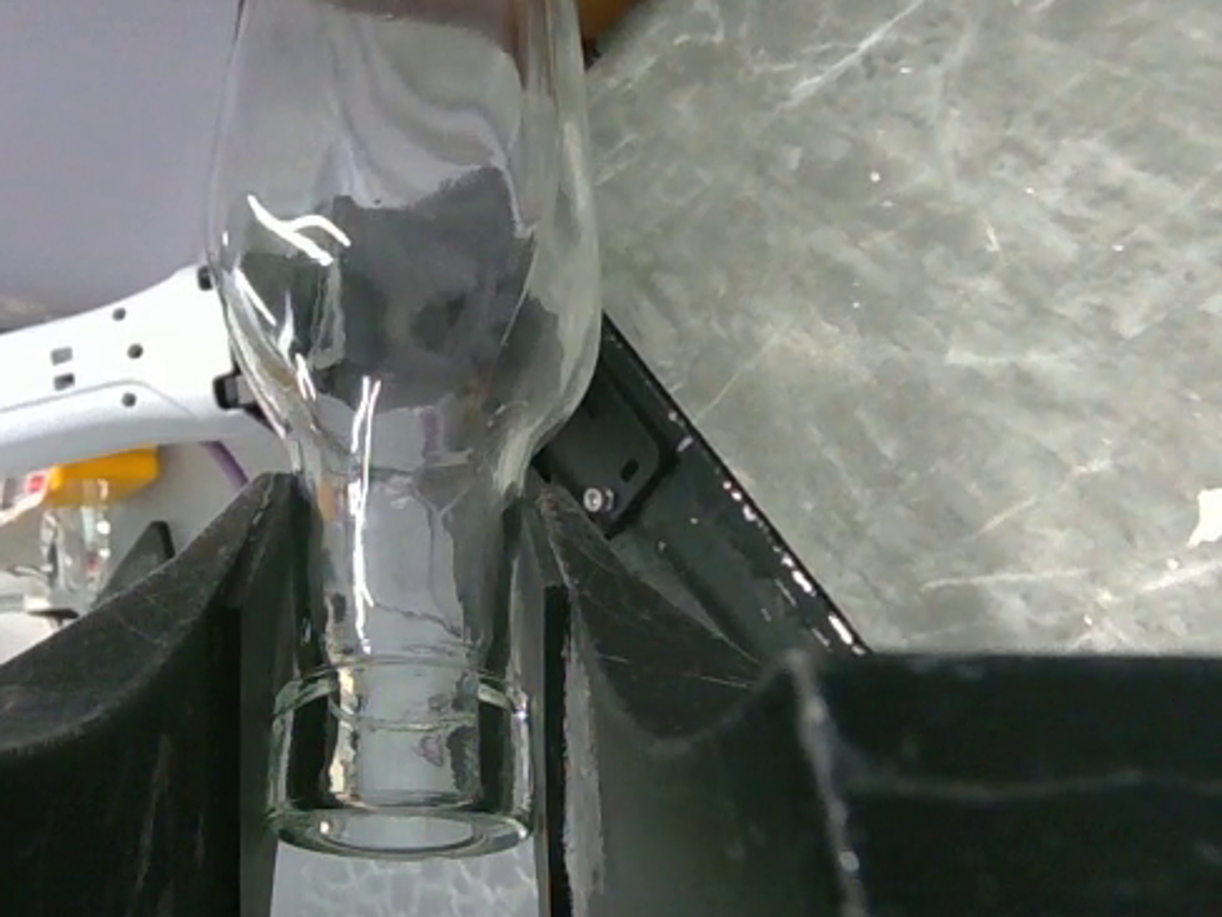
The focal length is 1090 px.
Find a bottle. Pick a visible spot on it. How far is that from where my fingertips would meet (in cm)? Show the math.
Where the fingertips would meet: pixel (417, 510), depth ≈ 14.9 cm
Bottle: pixel (399, 179), depth ≈ 14.0 cm
Forward = object depth - fingertip depth = 14.0 - 14.9 = -0.9 cm
Right of the fingertips ≈ -0.2 cm
Down from the fingertips ≈ -4.4 cm
Total distance = sqrt(forward^2 + right^2 + down^2) = sqrt((-0.9)^2 + (-0.2)^2 + (-4.4)^2) = 4.5 cm
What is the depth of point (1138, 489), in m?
0.310
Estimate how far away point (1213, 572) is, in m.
0.295
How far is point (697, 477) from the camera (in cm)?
43.2
